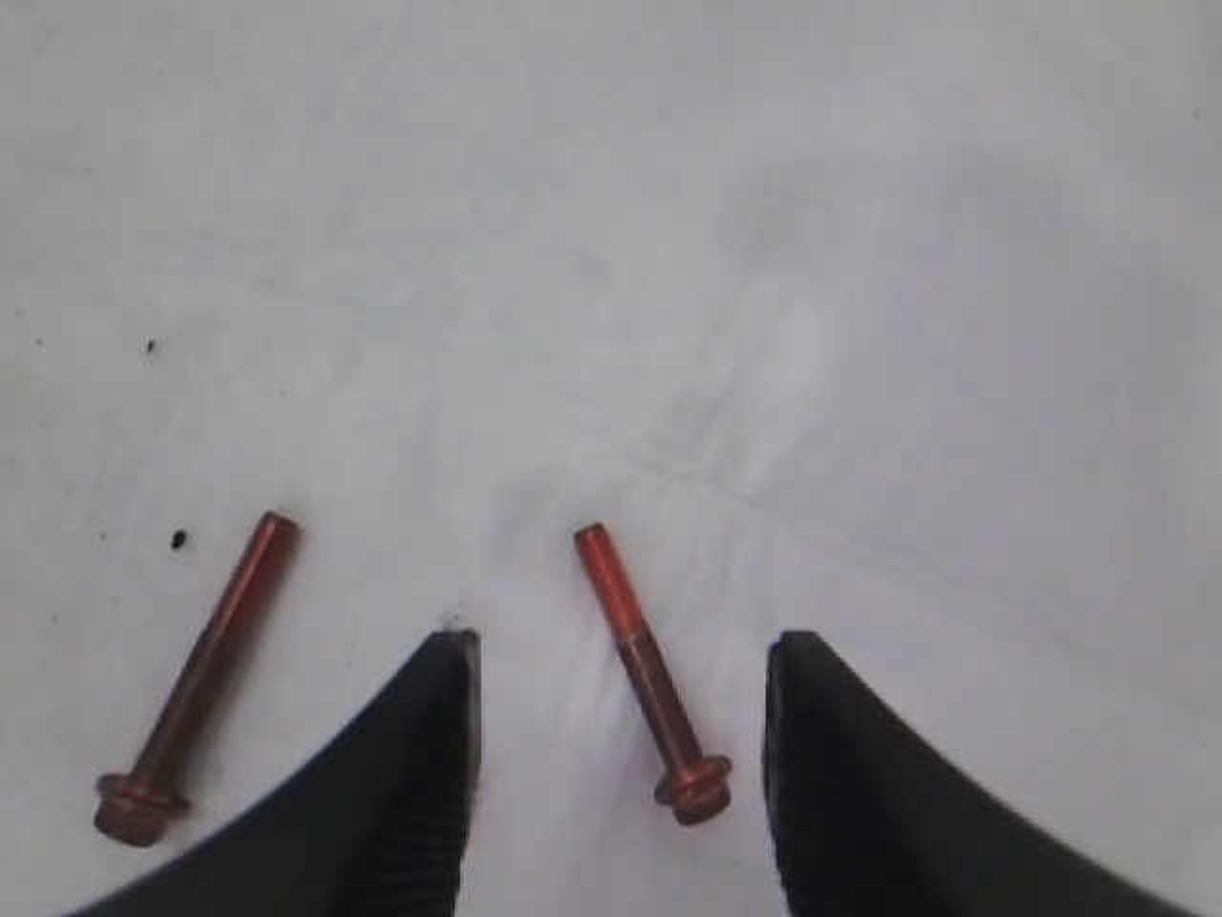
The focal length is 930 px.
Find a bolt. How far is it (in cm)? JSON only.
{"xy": [659, 705], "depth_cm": 23.1}
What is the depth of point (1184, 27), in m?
0.288
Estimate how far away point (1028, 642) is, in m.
0.266
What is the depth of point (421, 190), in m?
0.239
